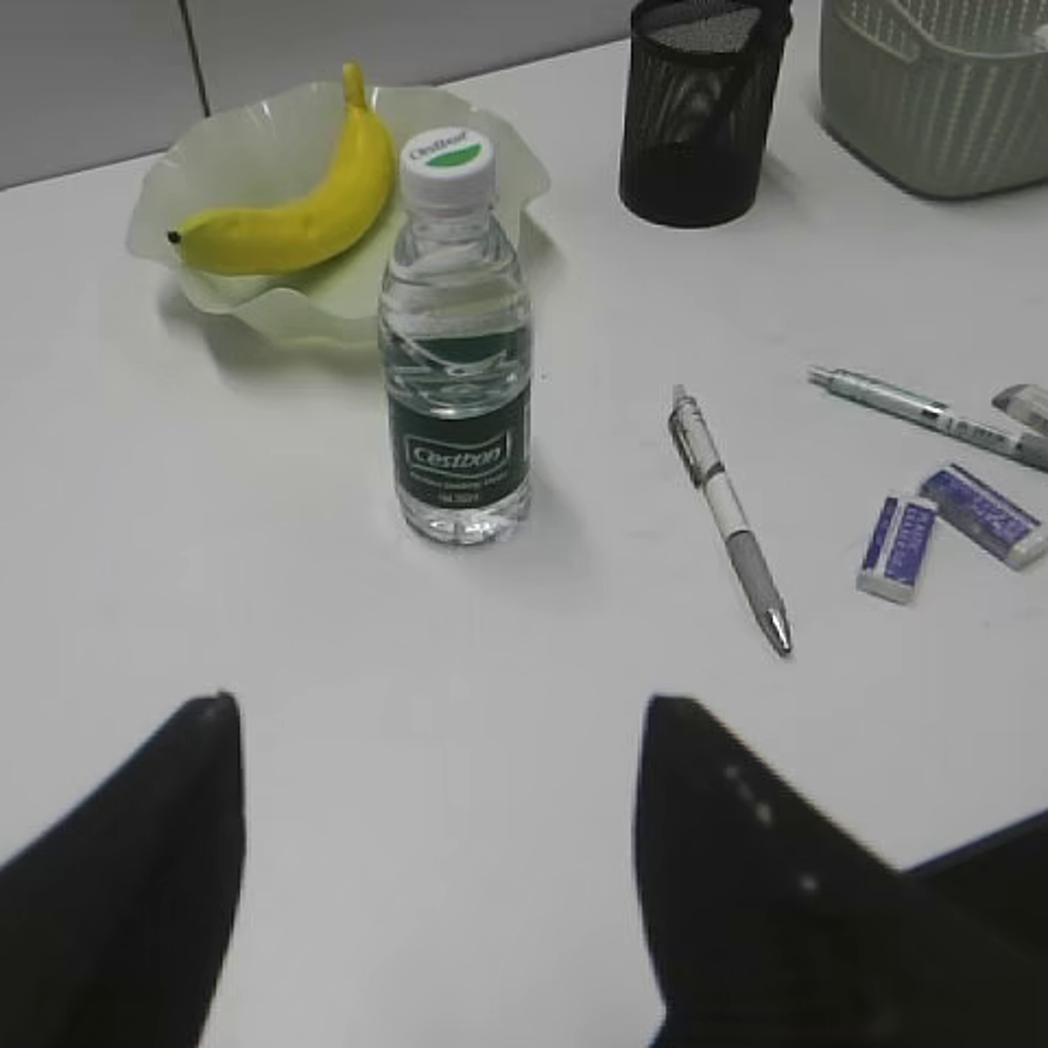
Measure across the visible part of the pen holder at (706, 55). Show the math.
Real size ≈ 7.3 cm
Edge pixels: (627, 105), (768, 116)
Size in pixels = √((768 − 627)² + (116 − 105)²) = 141 px
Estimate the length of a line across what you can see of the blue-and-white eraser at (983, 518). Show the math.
Real size ≈ 2.2 cm
Edge pixels: (970, 539), (1001, 494)
Size in pixels = √((1001 − 970)² + (539 − 494)²) = 55 px
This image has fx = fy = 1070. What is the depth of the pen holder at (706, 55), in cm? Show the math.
Distance = focal length × real size / size in pixels = 1070 × 7.3 / 141 = 55.4 cm
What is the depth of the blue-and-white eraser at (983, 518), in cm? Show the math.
Distance = focal length × real size / size in pixels = 1070 × 2.2 / 55 = 42.8 cm
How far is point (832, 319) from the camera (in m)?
0.540
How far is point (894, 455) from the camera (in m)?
0.475
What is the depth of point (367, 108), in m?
0.613
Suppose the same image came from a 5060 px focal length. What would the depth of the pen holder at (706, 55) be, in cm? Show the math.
Distance = focal length × real size / size in pixels = 5060 × 7.3 / 141 = 262.0 cm
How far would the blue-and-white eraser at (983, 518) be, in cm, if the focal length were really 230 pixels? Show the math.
Distance = focal length × real size / size in pixels = 230 × 2.2 / 55 = 9.2 cm
